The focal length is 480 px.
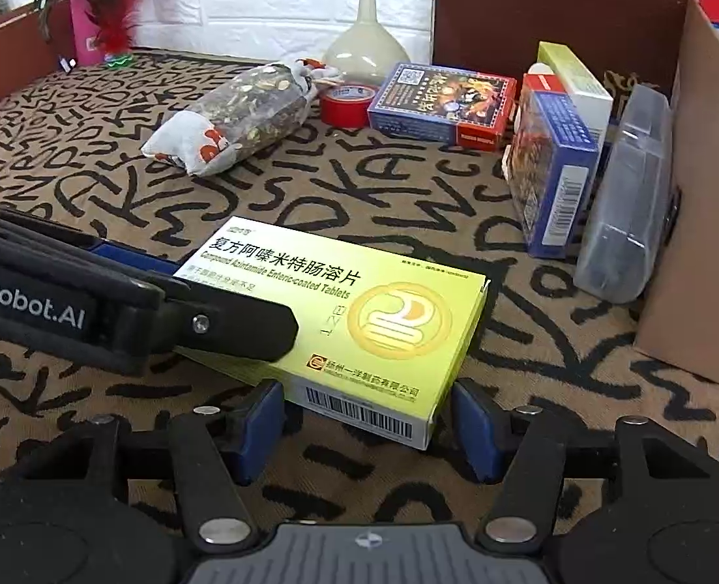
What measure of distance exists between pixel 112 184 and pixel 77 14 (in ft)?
1.529

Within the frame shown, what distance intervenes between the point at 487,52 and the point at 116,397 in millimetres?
383

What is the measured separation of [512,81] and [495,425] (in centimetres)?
27.6

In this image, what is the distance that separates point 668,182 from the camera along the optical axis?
0.190 meters

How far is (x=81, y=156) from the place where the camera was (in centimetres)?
32.2

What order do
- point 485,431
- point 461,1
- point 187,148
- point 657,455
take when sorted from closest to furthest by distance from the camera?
point 657,455 < point 485,431 < point 187,148 < point 461,1

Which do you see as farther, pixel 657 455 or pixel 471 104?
pixel 471 104

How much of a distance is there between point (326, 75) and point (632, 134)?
0.690ft

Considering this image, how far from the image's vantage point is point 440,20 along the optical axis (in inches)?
15.06

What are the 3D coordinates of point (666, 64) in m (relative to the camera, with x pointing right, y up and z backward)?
(0.240, 0.176, -0.295)

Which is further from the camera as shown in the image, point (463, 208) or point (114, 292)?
point (463, 208)

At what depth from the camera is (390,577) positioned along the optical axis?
0.166 ft

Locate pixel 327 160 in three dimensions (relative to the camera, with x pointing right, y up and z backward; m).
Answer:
(-0.020, 0.081, -0.291)

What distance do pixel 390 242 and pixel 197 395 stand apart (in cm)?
11.3

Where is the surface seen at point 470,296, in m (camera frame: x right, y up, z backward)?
(0.034, -0.002, -0.148)

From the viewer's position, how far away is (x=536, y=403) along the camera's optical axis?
158 mm

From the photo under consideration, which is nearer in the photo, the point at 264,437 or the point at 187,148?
the point at 264,437

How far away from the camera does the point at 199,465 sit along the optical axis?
7.5 centimetres

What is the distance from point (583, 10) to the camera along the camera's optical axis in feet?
1.013

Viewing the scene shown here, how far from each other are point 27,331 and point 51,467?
26mm

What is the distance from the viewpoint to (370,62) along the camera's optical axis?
0.363 metres

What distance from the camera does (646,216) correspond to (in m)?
0.174

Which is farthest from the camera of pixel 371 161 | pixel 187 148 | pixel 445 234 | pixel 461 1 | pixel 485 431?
pixel 461 1
